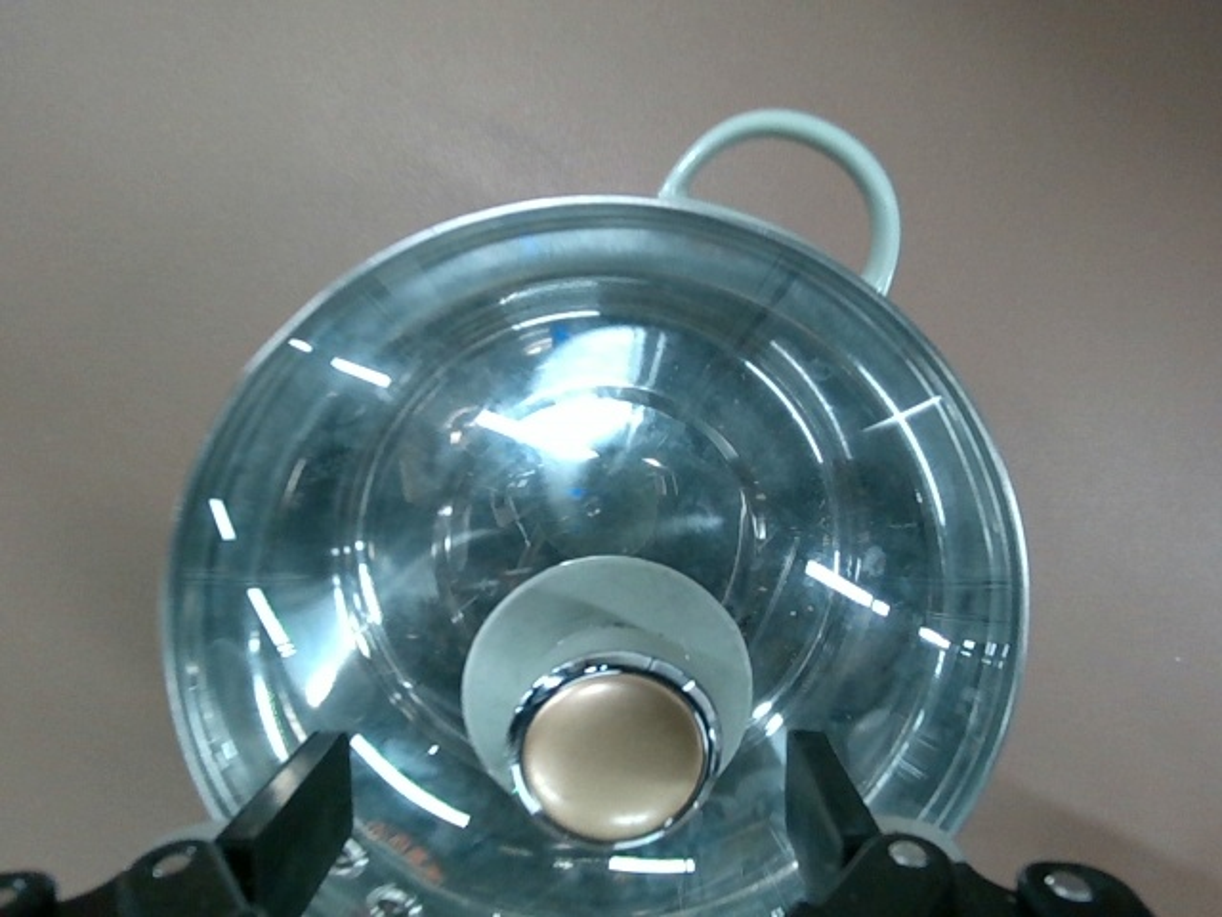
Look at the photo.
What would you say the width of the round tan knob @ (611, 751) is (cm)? Approx. 3.7 centimeters.
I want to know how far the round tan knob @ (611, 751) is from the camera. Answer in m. Approx. 0.149 meters.
